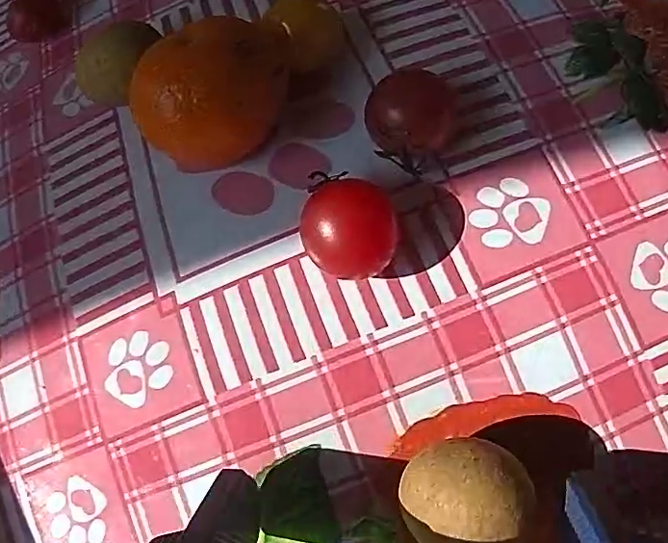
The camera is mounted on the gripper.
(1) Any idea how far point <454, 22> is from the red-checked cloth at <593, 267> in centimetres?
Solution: 8.1
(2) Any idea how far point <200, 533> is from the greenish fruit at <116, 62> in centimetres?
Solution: 12.0
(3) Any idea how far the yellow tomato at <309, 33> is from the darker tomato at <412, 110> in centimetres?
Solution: 3.7
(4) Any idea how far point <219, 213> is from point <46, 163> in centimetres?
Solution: 6.4
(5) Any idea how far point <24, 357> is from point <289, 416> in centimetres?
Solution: 7.8
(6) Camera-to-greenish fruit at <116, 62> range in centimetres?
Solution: 14.6
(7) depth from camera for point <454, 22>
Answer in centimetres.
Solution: 15.8
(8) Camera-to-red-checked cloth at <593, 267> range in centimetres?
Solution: 13.0
